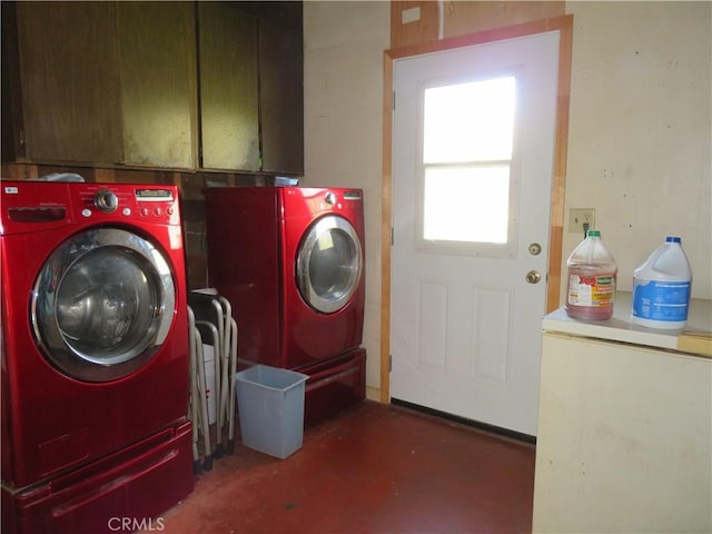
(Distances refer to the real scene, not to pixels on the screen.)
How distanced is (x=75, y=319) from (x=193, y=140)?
3.72 feet

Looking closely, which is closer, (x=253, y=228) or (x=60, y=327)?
(x=60, y=327)

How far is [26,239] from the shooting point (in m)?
1.39

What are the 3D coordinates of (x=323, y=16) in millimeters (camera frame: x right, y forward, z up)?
(-191, 2867, 1461)

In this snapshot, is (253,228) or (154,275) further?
(253,228)

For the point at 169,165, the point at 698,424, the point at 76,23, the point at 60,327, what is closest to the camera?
the point at 698,424

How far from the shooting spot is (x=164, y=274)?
1.77m

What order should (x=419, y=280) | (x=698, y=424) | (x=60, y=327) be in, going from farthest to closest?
(x=419, y=280), (x=60, y=327), (x=698, y=424)

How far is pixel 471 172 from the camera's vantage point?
2492 millimetres

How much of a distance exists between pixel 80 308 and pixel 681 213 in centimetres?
227

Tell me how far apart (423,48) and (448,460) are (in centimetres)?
205

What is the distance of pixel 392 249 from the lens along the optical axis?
110 inches

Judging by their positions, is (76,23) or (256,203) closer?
(76,23)

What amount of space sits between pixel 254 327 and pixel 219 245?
46cm

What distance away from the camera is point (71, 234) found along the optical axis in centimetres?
148

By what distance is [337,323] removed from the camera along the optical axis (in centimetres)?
263

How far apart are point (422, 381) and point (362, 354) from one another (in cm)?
37

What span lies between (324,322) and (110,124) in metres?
1.32

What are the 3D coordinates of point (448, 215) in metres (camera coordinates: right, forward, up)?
(0.49, 2.58, 0.27)

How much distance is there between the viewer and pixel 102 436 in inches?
64.0

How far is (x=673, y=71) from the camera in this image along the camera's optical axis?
1.95 meters

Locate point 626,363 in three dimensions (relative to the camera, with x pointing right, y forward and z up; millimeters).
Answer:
(688, 1251, -245)

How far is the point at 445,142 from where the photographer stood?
2549 millimetres
